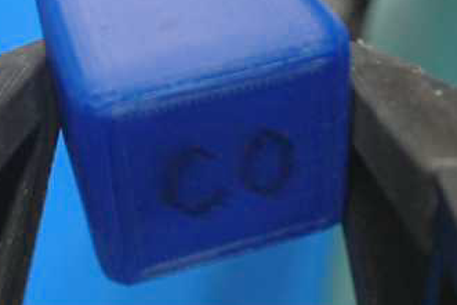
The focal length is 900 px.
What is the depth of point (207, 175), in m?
0.13
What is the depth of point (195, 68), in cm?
12.0
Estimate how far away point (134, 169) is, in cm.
12.2
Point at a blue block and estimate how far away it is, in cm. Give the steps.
Position in the image: (198, 60)
Endpoints: (64, 129), (348, 69)
Span in the image = sqrt((348 - 64)^2 + (129 - 69)^2) = 290 px
Actual span ≈ 4.0 cm
Distance from the camera = focal length * actual span / span in the image = 900 * 4.0 / 290 = 12.4 cm
